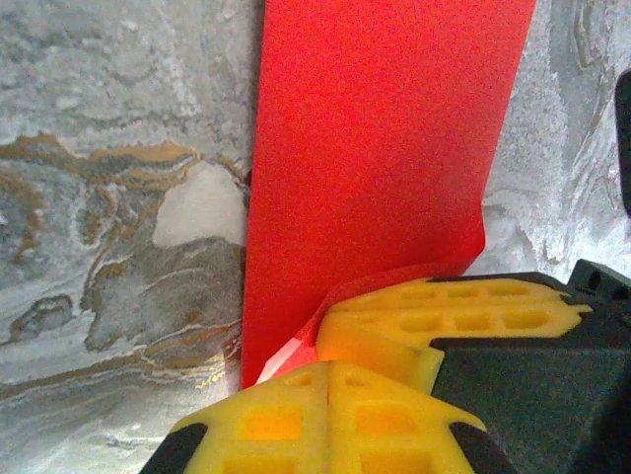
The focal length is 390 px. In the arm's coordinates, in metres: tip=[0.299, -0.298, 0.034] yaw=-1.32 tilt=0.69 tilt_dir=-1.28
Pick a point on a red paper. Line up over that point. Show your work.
Red paper: pixel (385, 96)
Going straight down, the gripper lands at: (284, 346)
Gap right in the picture ~ 0.034 m
Gap up in the picture ~ 0.063 m
Picture right, in the arm's axes = (cos(yaw), sin(yaw)) = (cos(-1.32), sin(-1.32)) = (0.248, -0.969)
Picture up, in the arm's axes = (-sin(yaw), cos(yaw)) = (0.969, 0.248)
Move = gap right * picture right + gap up * picture up = 0.034 * (0.248, -0.969) + 0.063 * (0.969, 0.248) = (0.069, -0.017) m
Goal = tip + move = (0.299, -0.298) + (0.069, -0.017) = (0.368, -0.315) m
Length of the move = sqrt(0.069**2 + (-0.017)**2) = 0.071 m
Lined up before the move (within 0.02 m)? 0.071 >= 0.02, so no
